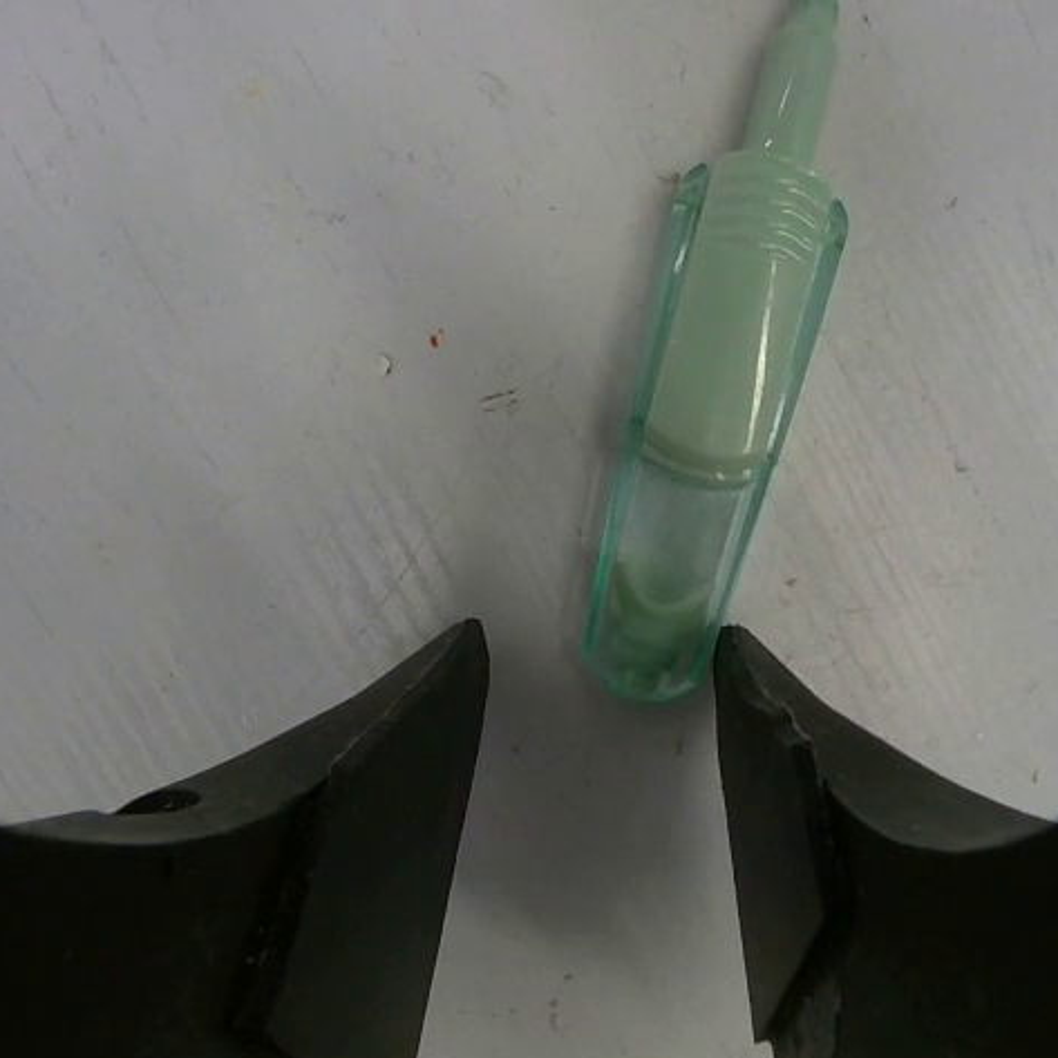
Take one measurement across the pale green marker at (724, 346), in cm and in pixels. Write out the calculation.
True size ~ 2.4 cm
Edge pixels: (653, 326), (804, 369)
Size in pixels = sqrt((804 - 653)**2 + (369 - 326)**2) = 157 px
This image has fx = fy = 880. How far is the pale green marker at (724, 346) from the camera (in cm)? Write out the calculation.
Depth = focal length * true size / size in pixels = 880 * 2.4 / 157 = 13.5 cm
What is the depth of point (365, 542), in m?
0.147
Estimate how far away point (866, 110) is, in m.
0.139
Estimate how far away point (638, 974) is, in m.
0.159
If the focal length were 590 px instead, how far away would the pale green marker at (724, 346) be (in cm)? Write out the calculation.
Depth = focal length * true size / size in pixels = 590 * 2.4 / 157 = 9.0 cm
